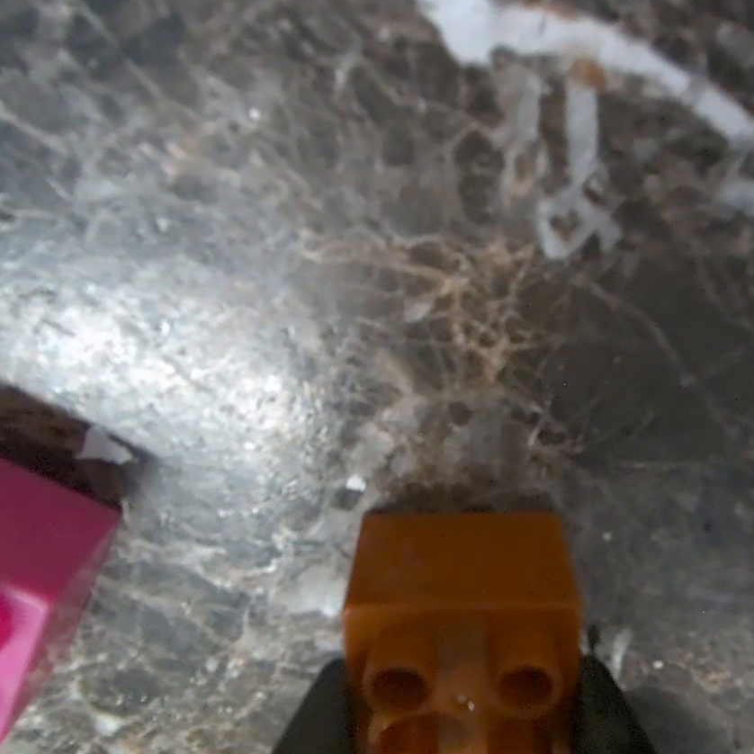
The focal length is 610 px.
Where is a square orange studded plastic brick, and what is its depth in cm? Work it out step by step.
Position in the image: (463, 600)
Edge pixels: (346, 657), (578, 657)
Size in the image = 578 − 346 = 232 px
Real size ≈ 3.1 cm
Distance from the camera = focal length × real size / size in the image = 610 × 3.1 / 232 = 8.2 cm
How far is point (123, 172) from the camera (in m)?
0.079
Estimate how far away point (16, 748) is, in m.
0.117
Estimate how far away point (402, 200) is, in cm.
8.0
